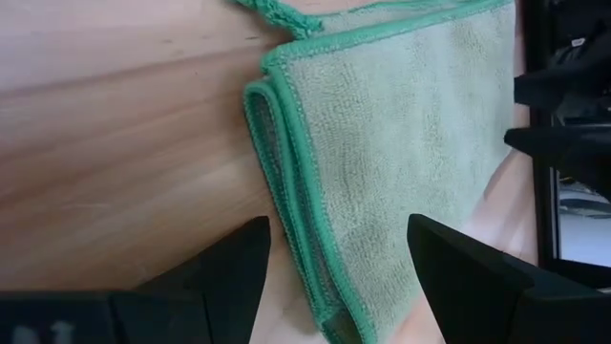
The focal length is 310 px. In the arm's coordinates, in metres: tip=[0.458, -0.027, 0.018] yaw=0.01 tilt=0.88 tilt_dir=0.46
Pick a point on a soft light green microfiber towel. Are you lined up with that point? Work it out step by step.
Soft light green microfiber towel: at (378, 103)
Going straight down, the gripper lands at: (336, 228)
Error right in the image ~ 0.020 m
Error up in the image ~ 0.047 m
Image right, in the arm's axes = (cos(yaw), sin(yaw)) = (cos(0.01), sin(0.01)) = (1.000, 0.010)
Image up, in the arm's axes = (-sin(yaw), cos(yaw)) = (-0.010, 1.000)
Move = error right * image right + error up * image up = 0.020 * (1.000, 0.010) + 0.047 * (-0.010, 1.000) = (0.020, 0.047) m
Goal = tip + move = (0.458, -0.027) + (0.020, 0.047) = (0.478, 0.020) m
Distance to move = sqrt(0.020**2 + 0.047**2) = 0.051 m
Lined up (within 0.02 m)? 0.051 >= 0.02, so no
